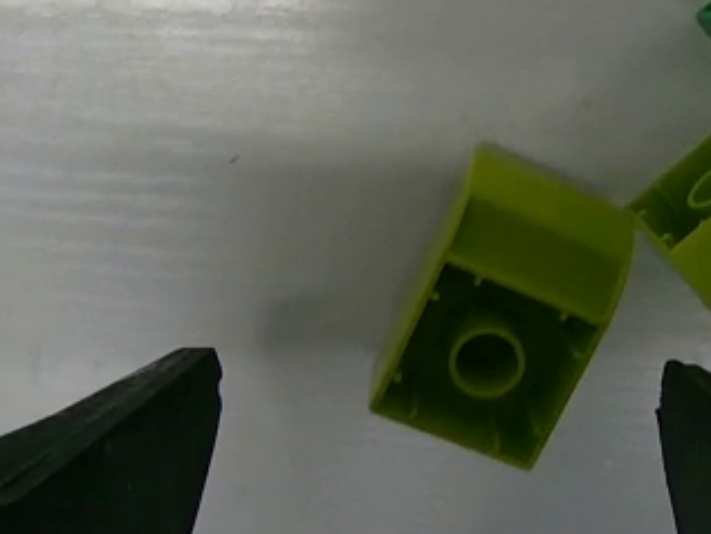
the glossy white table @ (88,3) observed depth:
0.159 metres
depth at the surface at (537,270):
0.146 metres
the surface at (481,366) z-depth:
0.154 metres
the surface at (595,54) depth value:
0.155 metres
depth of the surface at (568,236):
0.149 metres
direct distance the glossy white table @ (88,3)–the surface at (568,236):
0.092 metres
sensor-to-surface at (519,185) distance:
0.153 metres
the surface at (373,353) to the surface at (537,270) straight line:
0.042 metres
